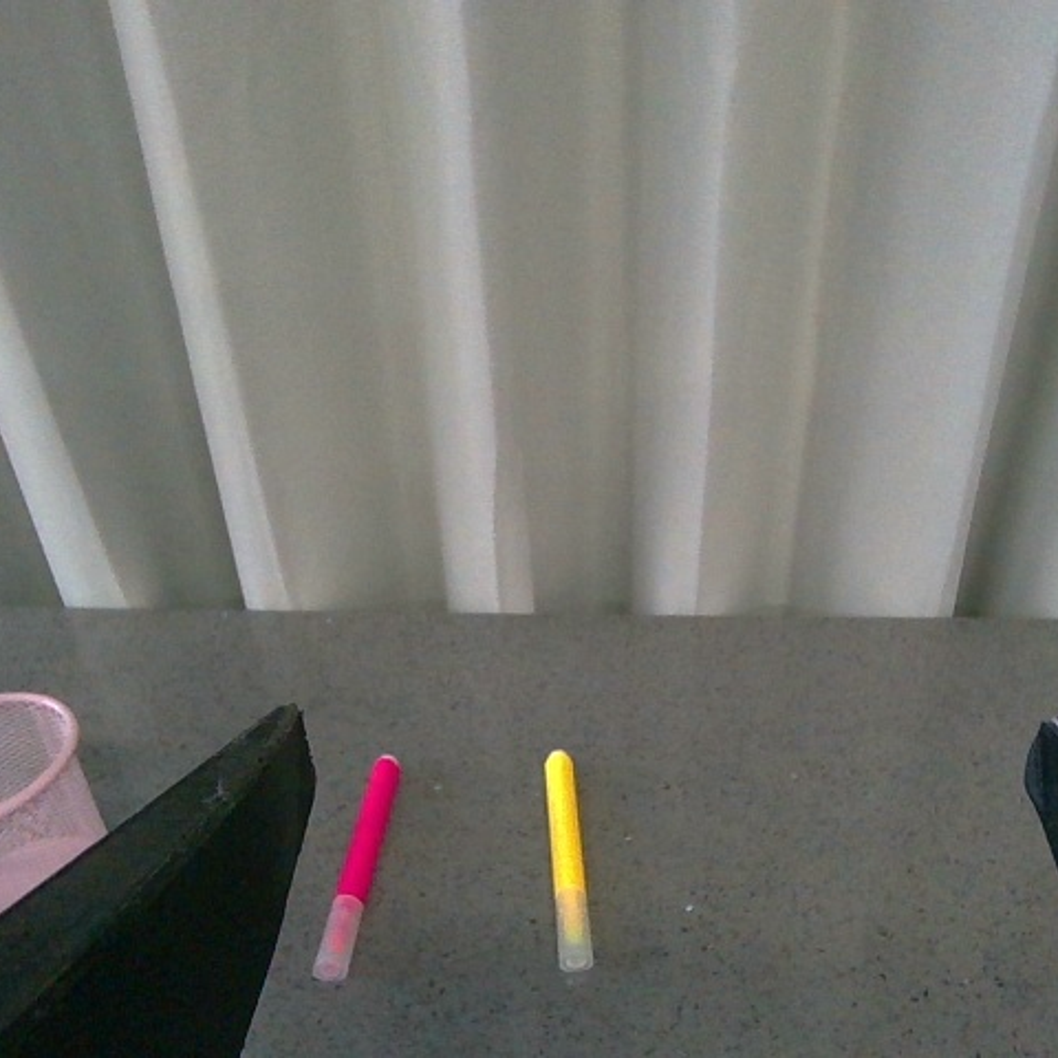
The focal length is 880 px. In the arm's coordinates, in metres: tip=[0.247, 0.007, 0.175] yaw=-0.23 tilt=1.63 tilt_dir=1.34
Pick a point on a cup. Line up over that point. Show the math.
Cup: at (23, 805)
Where the gripper would land: below the image
Gap right in the image ≈ -0.241 m
Gap up in the image ≈ 0.185 m
Image right, in the arm's axes = (cos(yaw), sin(yaw)) = (cos(-0.23), sin(-0.23)) = (0.974, -0.228)
Image up, in the arm's axes = (-sin(yaw), cos(yaw)) = (0.228, 0.974)
Move = gap right * image right + gap up * image up = -0.241 * (0.974, -0.228) + 0.185 * (0.228, 0.974) = (-0.193, 0.235) m
New position = tip + move = (0.247, 0.007) + (-0.193, 0.235) = (0.054, 0.242) m
Distance to move = sqrt((-0.193)^2 + 0.235^2) = 0.304 m
Lined up to begin with (within 0.02 m)? 0.304 >= 0.02, so no
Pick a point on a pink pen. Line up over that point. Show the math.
Pink pen: at (355, 880)
Where the gripper would land: below the image
Gap right in the image ≈ -0.128 m
Gap up in the image ≈ 0.226 m
Image right, in the arm's axes = (cos(yaw), sin(yaw)) = (cos(-0.23), sin(-0.23)) = (0.974, -0.228)
Image up, in the arm's axes = (-sin(yaw), cos(yaw)) = (0.228, 0.974)
Move = gap right * image right + gap up * image up = -0.128 * (0.974, -0.228) + 0.226 * (0.228, 0.974) = (-0.073, 0.249) m
New position = tip + move = (0.247, 0.007) + (-0.073, 0.249) = (0.174, 0.256) m
Distance to move = sqrt((-0.073)^2 + 0.249^2) = 0.259 m
Lined up to begin with (within 0.02 m)? 0.259 >= 0.02, so no
